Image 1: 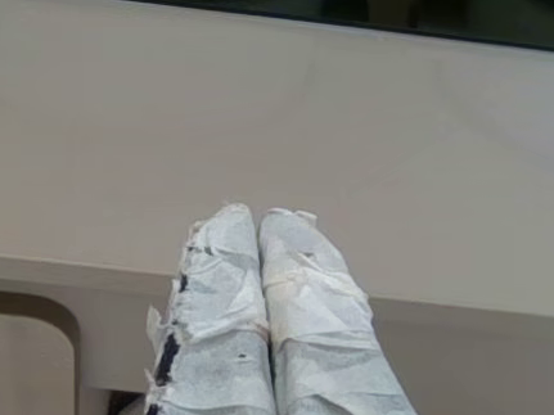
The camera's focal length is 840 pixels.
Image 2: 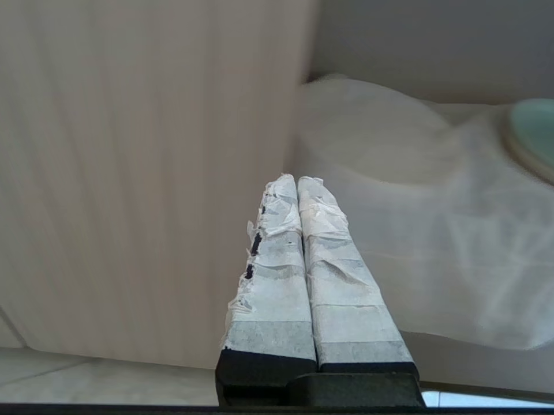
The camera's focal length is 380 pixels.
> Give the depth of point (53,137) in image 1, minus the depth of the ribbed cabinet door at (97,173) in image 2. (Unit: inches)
3.4
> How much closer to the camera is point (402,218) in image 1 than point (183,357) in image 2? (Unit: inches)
7.2
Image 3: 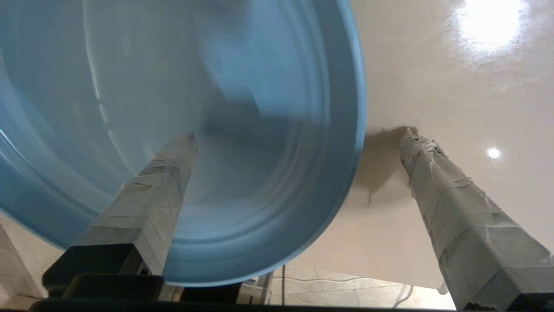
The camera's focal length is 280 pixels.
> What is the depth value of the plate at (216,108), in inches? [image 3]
7.1
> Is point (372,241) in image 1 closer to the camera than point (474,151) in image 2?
yes
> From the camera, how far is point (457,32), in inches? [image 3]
5.8
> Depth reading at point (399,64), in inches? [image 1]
22.7
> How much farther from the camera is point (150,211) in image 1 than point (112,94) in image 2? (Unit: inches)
4.3
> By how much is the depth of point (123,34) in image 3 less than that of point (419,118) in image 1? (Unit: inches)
14.0
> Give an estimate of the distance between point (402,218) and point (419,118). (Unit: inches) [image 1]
4.0
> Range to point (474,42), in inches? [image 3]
5.8
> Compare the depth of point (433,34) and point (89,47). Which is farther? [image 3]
point (89,47)
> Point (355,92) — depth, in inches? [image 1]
21.3
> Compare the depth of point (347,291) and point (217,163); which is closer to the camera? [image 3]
point (217,163)
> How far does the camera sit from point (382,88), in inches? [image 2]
23.7
